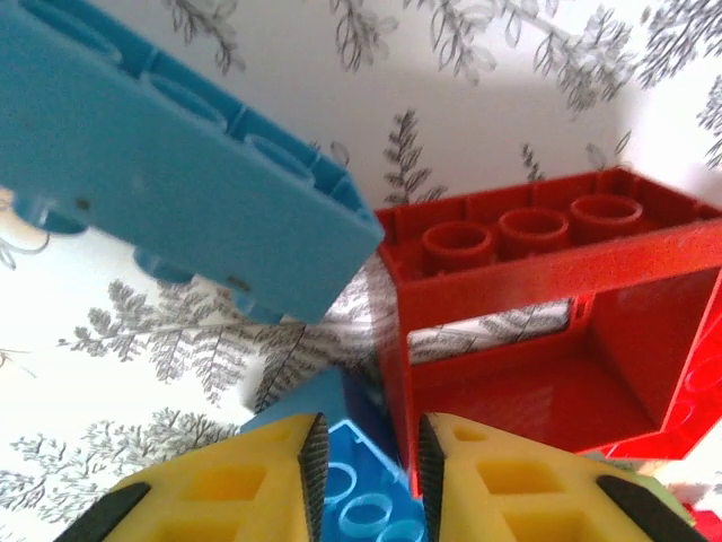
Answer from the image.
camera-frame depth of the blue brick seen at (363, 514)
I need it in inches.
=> 4.5in.
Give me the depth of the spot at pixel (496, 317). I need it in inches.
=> 4.7in.
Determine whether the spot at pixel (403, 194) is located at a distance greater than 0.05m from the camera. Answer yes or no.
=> Yes.
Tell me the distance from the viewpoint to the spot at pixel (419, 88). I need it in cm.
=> 8.5cm.
